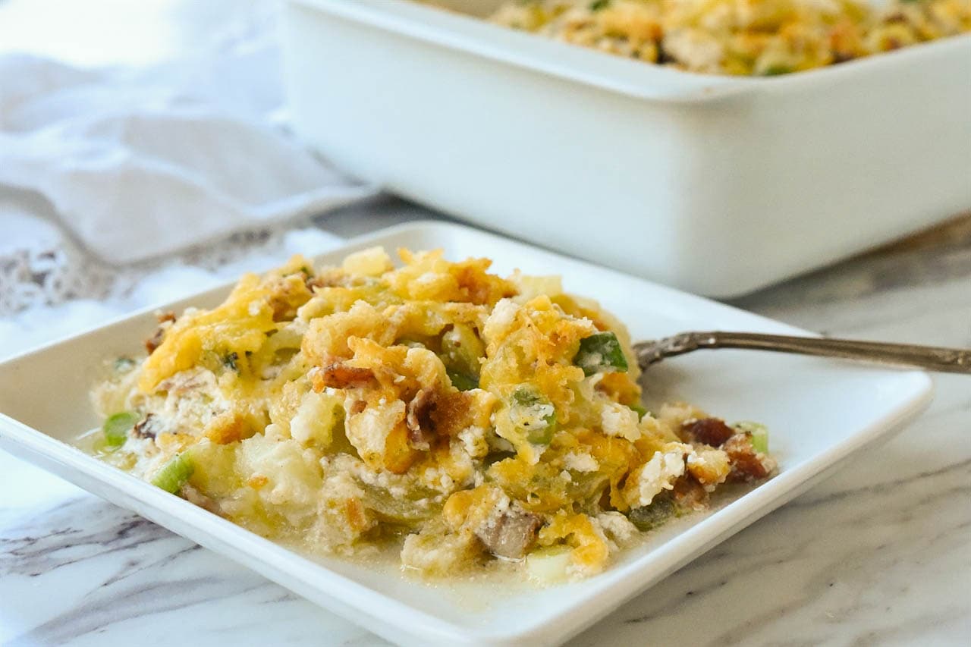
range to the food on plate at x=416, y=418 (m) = 0.366
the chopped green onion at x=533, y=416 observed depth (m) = 0.363
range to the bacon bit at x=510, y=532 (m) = 0.359
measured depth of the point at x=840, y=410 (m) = 0.409
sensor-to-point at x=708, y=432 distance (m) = 0.398
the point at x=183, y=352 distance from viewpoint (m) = 0.403
